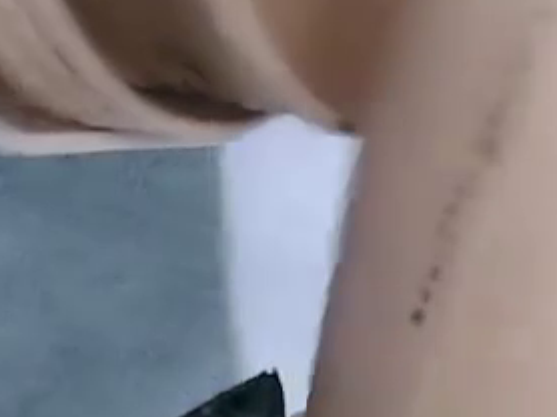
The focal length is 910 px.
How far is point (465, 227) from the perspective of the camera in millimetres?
95

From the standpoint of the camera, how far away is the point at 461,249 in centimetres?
9.4

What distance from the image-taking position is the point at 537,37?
9.5cm

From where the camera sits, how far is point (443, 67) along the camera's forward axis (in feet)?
0.331

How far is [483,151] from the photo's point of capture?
97 mm

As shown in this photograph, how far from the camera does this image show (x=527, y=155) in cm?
9.2

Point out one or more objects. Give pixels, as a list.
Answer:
- nested cups (101, 5)
